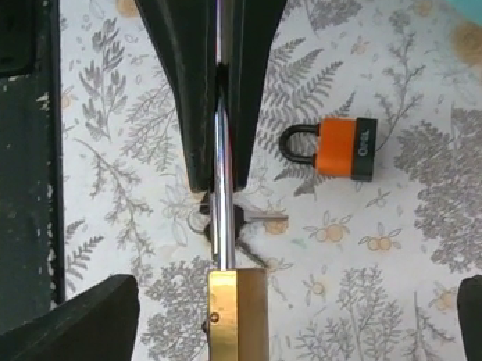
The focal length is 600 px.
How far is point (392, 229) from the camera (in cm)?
44.1
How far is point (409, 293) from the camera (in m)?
0.427
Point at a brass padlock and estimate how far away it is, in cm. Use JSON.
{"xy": [236, 292], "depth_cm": 13.9}
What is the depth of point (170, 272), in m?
0.430
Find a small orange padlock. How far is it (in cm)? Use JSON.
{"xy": [346, 147], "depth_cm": 43.8}
